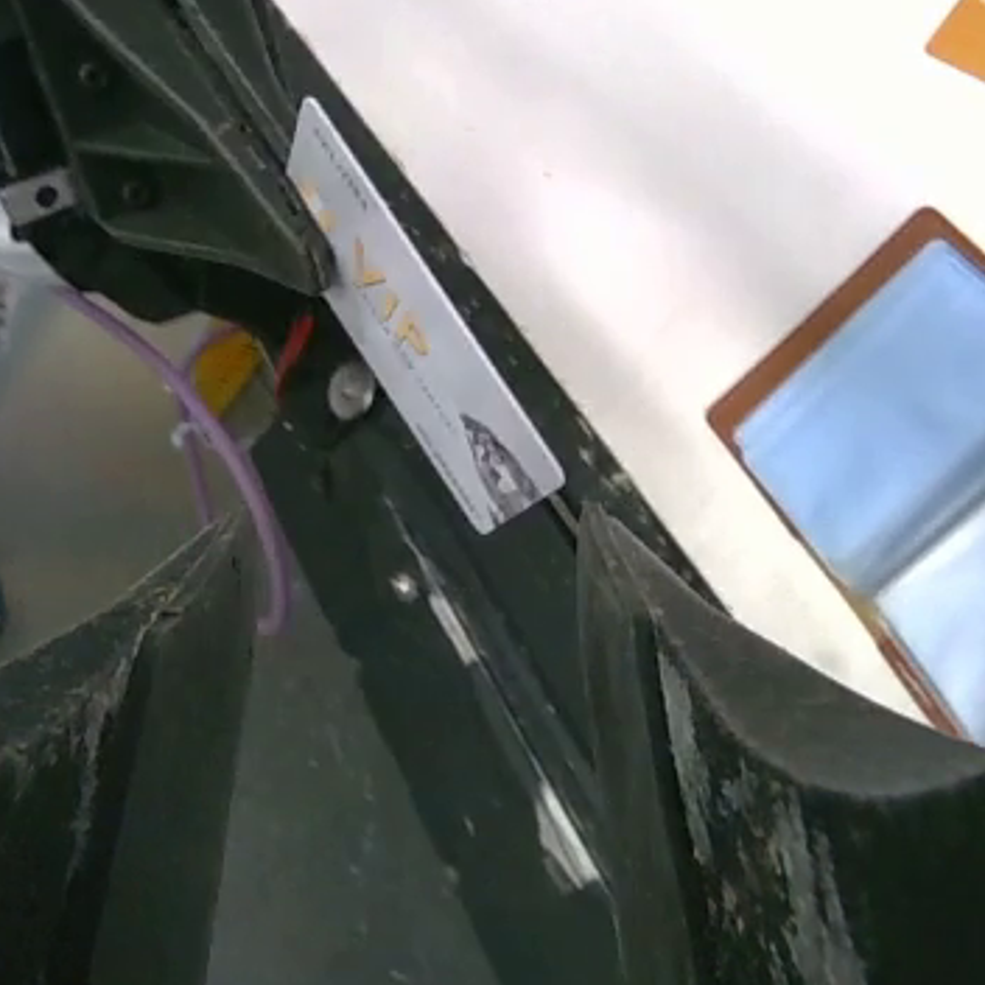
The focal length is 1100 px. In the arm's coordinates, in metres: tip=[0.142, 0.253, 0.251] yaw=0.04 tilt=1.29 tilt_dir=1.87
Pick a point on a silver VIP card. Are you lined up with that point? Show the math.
Silver VIP card: at (468, 423)
Where the gripper would land if lowered straight down: (970, 649)
Error right in the image ≈ -0.033 m
Error up in the image ≈ 0.033 m
Image right, in the arm's axes = (cos(yaw), sin(yaw)) = (cos(0.04), sin(0.04)) = (0.999, 0.040)
Image up, in the arm's axes = (-sin(yaw), cos(yaw)) = (-0.040, 0.999)
Move = error right * image right + error up * image up = -0.033 * (0.999, 0.040) + 0.033 * (-0.040, 0.999) = (-0.034, 0.032) m
Target = tip + move = (0.142, 0.253) + (-0.034, 0.032) = (0.108, 0.285) m
Distance to move = sqrt((-0.034)^2 + 0.032^2) = 0.047 m
Lined up (within 0.02 m)? 0.047 >= 0.02, so no
